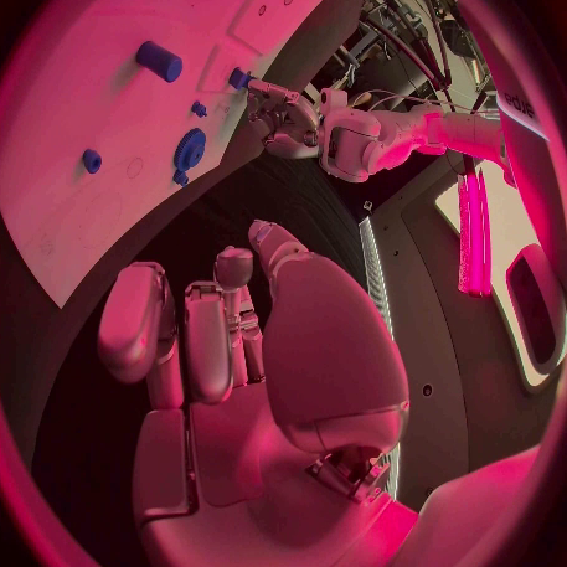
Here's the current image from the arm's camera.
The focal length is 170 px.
how far away is pixel (x=191, y=122) from the camera in this shot
Answer: 0.170 m
How far would I have to move to get from pixel (x=202, y=187) to pixel (x=179, y=134) in a straight line?
Answer: 0.197 m
Find the depth of pixel (x=179, y=119).
Answer: 0.146 m
I'd like the distance from the camera to pixel (x=158, y=220).
Answer: 0.260 m
how much further is pixel (x=202, y=187) than pixel (x=179, y=134) from the cam
Answer: 0.188 m
